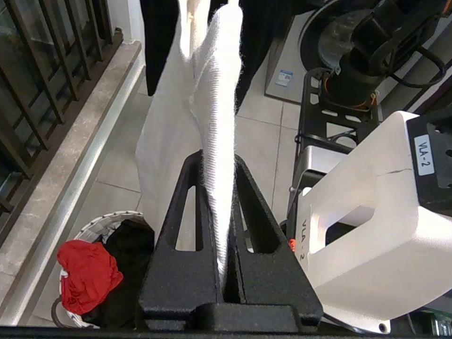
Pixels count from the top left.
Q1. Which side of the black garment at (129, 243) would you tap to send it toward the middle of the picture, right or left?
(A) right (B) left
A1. B

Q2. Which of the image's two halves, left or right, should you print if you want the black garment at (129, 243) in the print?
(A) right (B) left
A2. B

